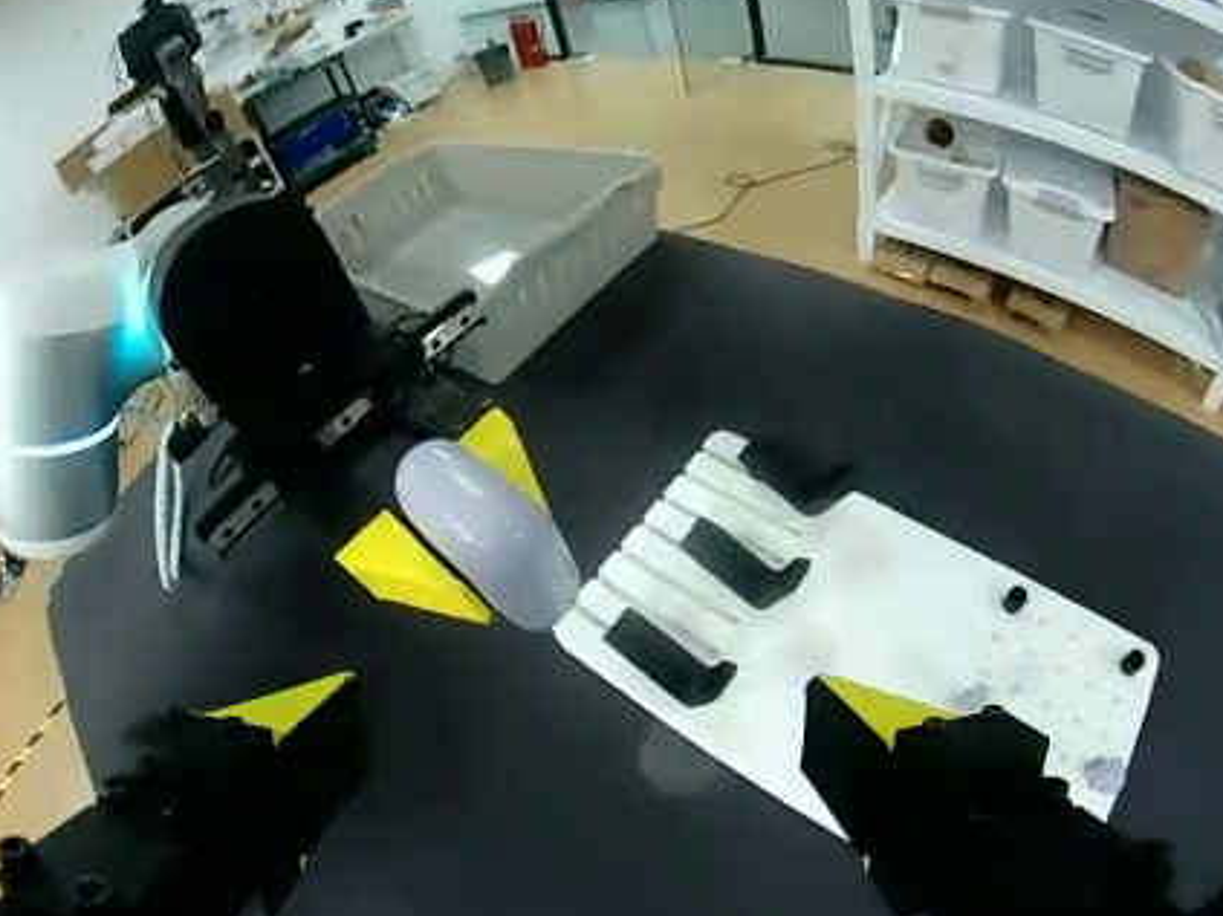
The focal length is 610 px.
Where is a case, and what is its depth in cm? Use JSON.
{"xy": [487, 533], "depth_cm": 13.4}
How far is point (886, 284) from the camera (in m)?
1.55
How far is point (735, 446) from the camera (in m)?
0.35
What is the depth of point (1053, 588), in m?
0.26
